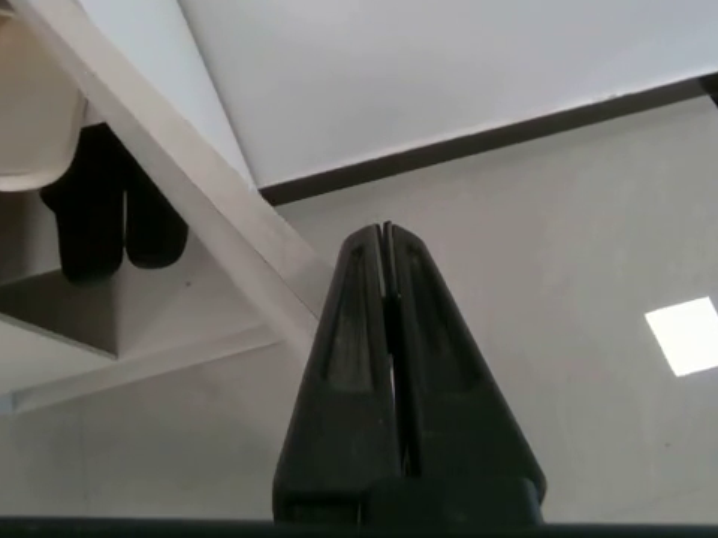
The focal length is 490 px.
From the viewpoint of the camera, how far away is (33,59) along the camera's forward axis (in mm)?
399

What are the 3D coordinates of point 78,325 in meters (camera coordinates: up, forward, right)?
(-0.098, 0.837, -0.491)

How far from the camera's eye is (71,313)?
840 millimetres

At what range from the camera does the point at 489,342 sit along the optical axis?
93.5cm

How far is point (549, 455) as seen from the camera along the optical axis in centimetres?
87.0

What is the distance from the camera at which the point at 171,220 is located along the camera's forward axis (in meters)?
0.608

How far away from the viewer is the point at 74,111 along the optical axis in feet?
1.273

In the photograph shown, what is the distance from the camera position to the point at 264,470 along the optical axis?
0.868m

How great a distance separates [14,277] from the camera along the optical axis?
61.8cm

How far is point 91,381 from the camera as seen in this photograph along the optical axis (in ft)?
3.030

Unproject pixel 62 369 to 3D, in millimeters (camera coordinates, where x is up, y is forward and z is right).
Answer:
(-165, 782, -486)
